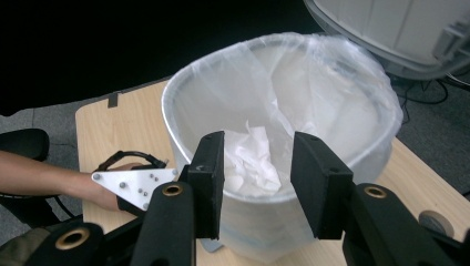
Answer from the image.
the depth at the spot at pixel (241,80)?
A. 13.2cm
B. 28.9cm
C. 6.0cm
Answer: B
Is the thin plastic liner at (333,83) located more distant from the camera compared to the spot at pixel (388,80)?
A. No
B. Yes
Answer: B
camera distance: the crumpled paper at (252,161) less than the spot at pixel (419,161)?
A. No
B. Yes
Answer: B
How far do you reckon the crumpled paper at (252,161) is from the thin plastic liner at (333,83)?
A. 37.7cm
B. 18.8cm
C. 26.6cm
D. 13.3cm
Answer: D
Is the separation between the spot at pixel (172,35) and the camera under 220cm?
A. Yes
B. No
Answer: A
